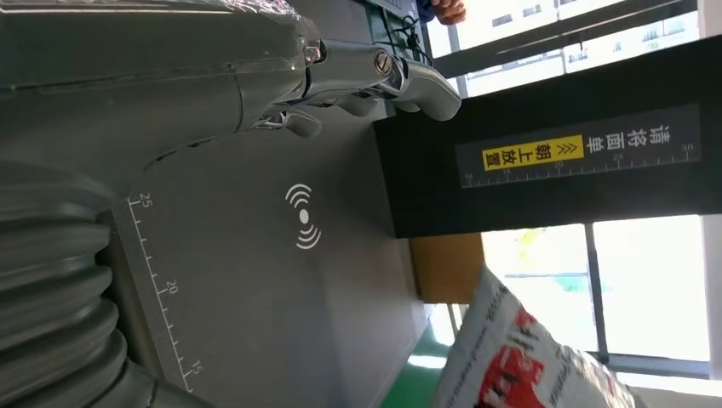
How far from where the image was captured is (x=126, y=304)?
0.533ft
